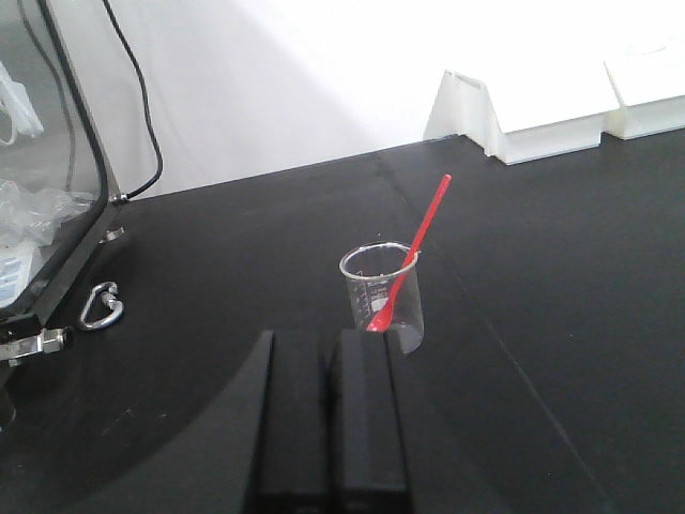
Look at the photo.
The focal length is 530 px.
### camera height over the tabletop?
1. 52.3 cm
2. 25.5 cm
2.

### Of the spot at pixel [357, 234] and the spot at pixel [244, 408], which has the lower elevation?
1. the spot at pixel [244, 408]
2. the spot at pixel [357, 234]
2.

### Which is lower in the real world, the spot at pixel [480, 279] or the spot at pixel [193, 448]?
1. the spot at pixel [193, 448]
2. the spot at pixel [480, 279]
2.

